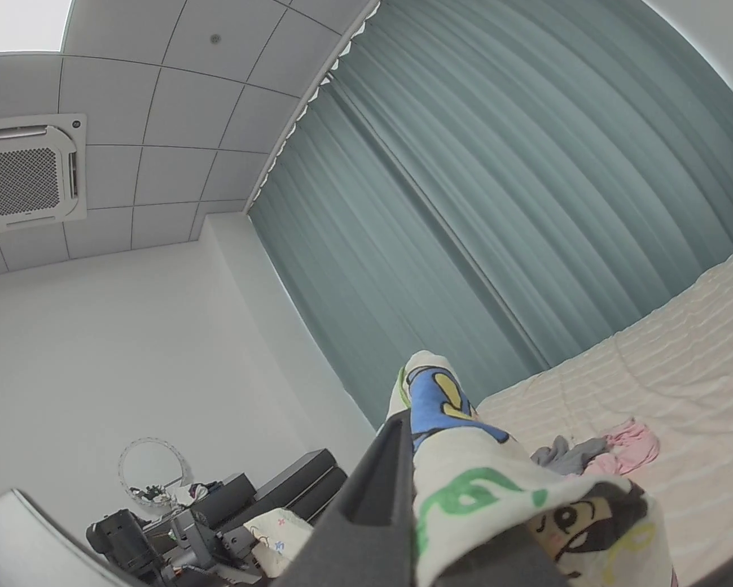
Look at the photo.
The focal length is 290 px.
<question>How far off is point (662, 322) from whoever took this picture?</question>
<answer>0.72 m</answer>
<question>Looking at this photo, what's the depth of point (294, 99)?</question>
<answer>2.06 m</answer>
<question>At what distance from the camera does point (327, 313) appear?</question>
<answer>2.51 m</answer>
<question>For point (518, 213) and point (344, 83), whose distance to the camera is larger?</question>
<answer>point (344, 83)</answer>
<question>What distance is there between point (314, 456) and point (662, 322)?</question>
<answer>2.41 m</answer>
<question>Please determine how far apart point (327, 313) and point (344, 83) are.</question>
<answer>1.83 m</answer>
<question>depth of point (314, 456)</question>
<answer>2.23 m</answer>
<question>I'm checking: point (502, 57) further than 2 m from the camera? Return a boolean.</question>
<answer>false</answer>
